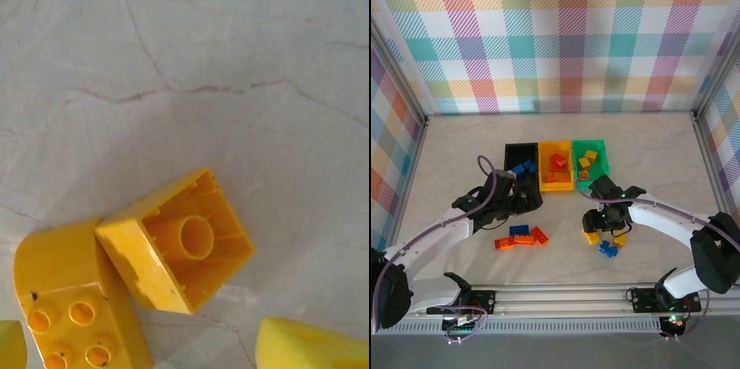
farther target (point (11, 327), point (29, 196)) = point (29, 196)
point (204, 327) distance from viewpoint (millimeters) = 140
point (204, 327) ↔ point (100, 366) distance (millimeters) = 40
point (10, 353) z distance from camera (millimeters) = 78
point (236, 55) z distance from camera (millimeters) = 120
